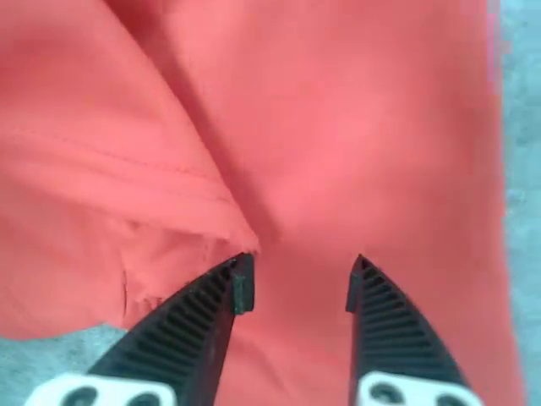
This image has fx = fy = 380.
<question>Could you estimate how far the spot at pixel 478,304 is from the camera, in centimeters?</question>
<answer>Somewhere near 15.7 cm.</answer>
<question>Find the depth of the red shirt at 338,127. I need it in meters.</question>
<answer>Close to 0.134 m.</answer>
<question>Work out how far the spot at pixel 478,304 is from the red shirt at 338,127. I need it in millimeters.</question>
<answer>My estimate is 95 mm.</answer>
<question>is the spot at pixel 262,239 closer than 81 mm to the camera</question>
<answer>no</answer>
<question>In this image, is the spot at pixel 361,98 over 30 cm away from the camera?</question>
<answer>no</answer>
